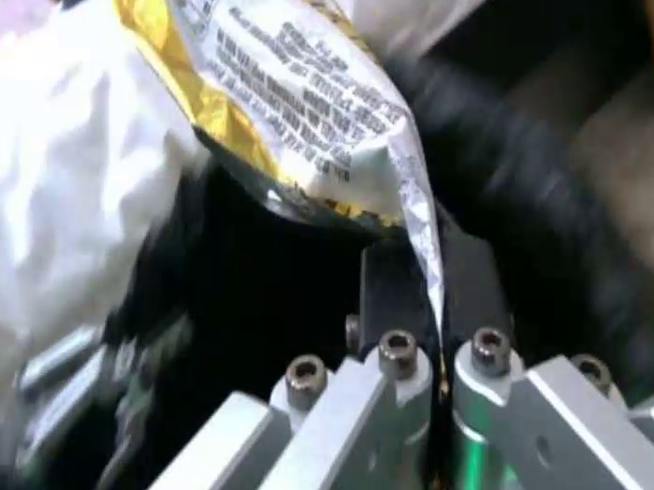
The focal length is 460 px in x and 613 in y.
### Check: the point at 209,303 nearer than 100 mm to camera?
nope

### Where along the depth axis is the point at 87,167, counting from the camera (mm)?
536

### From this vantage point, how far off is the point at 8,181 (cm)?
52.1

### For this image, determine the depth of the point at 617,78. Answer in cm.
103.4

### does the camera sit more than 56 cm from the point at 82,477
nope

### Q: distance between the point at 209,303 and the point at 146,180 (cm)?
31.2

